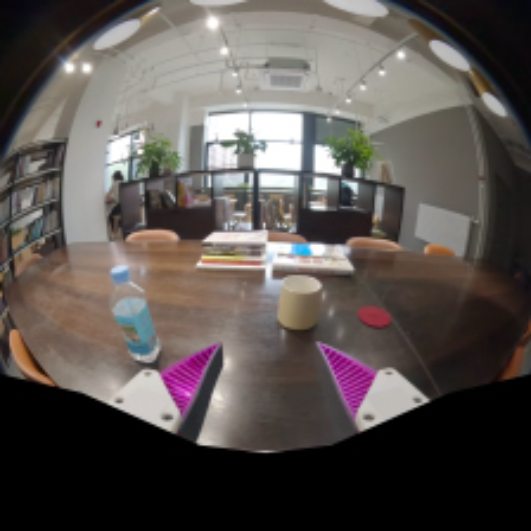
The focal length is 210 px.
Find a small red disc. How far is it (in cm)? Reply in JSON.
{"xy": [378, 316], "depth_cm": 44.1}
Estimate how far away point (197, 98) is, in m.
4.285
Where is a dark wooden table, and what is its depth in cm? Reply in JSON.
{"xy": [238, 321], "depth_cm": 43.6}
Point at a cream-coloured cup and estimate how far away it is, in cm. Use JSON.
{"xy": [299, 302], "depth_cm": 38.5}
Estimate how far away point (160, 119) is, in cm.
426.7
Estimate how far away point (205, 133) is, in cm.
511.3
